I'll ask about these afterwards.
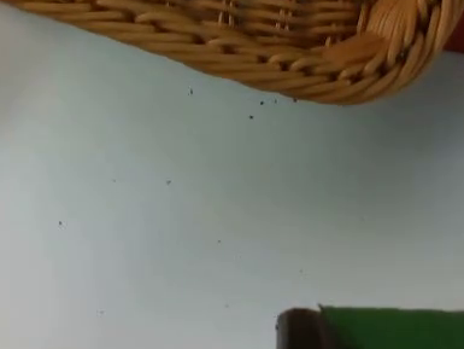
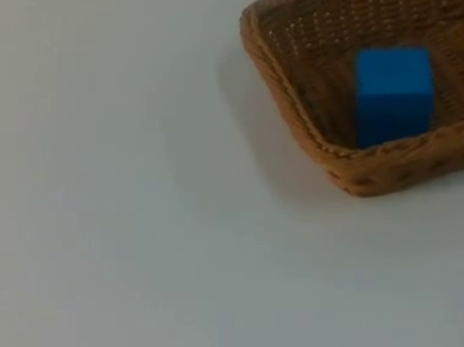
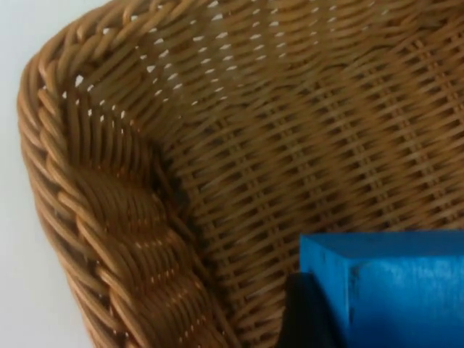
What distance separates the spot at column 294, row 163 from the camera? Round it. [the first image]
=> Roughly 0.30 metres.
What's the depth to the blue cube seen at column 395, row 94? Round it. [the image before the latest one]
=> Roughly 0.50 metres.
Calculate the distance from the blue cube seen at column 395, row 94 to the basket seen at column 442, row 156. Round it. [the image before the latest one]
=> Roughly 0.05 metres.
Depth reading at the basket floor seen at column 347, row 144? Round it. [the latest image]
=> Roughly 0.19 metres.
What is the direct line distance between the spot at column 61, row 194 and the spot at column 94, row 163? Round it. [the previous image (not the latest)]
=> Roughly 0.04 metres.
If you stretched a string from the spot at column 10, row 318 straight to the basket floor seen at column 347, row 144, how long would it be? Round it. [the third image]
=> Roughly 0.16 metres.
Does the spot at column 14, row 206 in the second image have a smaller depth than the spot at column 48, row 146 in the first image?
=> No.
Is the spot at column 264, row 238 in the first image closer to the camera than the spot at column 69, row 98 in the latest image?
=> No.
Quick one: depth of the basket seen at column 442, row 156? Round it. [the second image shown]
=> Roughly 0.49 metres.
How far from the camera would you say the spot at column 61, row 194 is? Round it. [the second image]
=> Roughly 0.55 metres.
